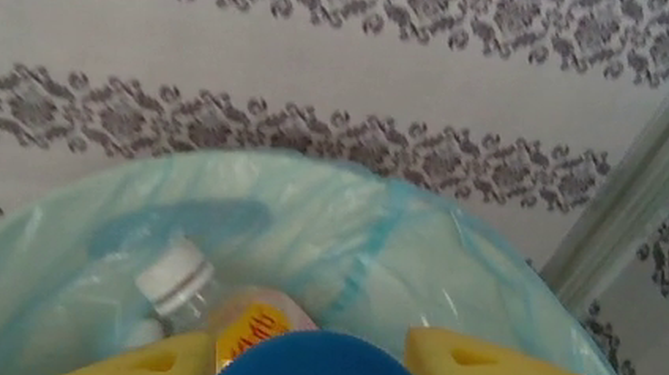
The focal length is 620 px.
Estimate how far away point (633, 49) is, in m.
0.426
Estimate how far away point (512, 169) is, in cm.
48.9
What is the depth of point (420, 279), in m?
0.297
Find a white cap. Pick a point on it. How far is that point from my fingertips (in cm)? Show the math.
Where the fingertips would meet: pixel (313, 362), depth ≈ 9.3 cm
White cap: pixel (180, 271), depth ≈ 26.5 cm
Forward = object depth - fingertip depth = 26.5 - 9.3 = 17.2 cm
Right of the fingertips ≈ -5.6 cm
Down from the fingertips ≈ 2.6 cm
Distance = √(forward² + right² + down²) = √(17.2² + (-5.6)² + 2.6²) = 18.3 cm
